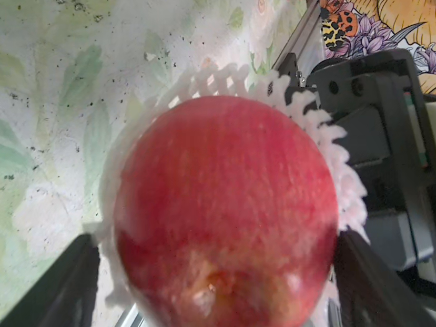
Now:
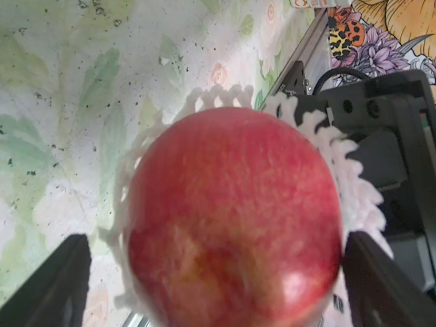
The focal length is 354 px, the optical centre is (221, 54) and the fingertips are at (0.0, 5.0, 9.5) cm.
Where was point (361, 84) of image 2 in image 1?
[347, 65]
